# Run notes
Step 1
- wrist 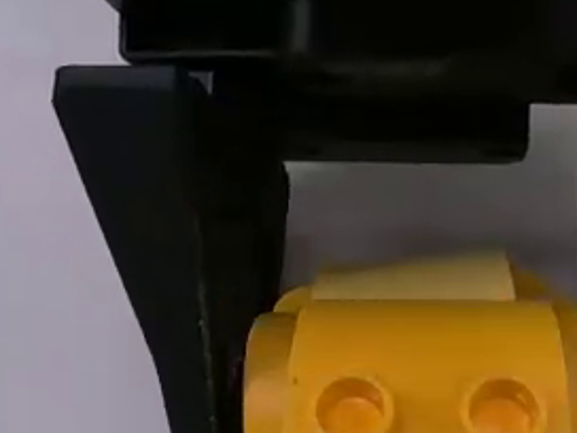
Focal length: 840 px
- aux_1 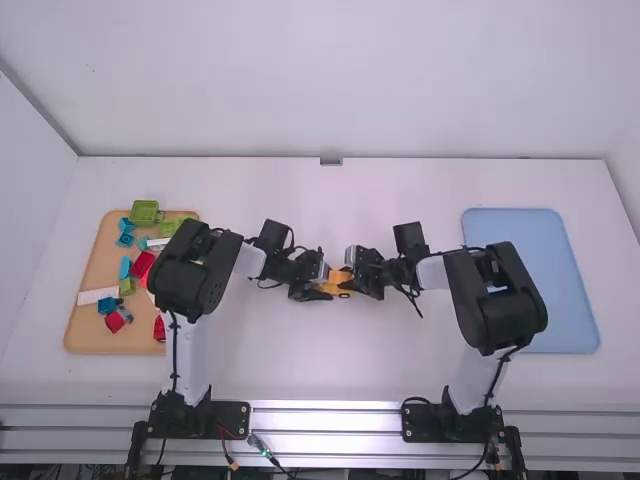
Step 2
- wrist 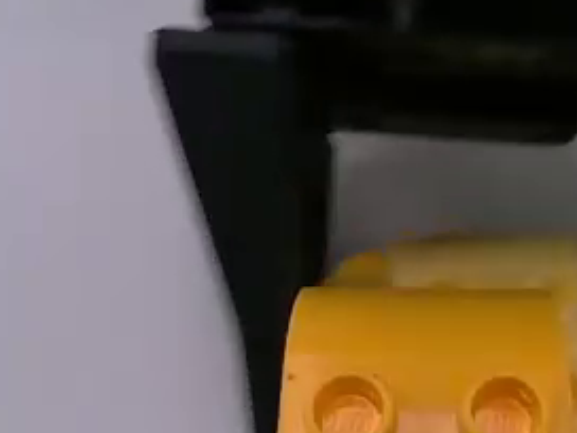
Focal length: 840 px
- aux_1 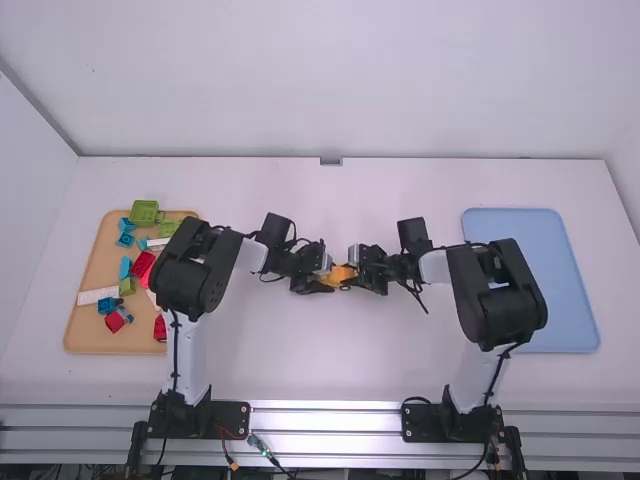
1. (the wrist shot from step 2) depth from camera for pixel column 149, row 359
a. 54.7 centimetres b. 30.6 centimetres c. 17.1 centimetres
c
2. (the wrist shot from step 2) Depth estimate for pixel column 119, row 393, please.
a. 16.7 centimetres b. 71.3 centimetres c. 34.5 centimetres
a
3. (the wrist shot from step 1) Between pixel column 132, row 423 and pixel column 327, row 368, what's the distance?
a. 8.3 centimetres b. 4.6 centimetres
a
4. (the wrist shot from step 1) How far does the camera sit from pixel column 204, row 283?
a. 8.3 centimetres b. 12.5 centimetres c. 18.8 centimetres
b
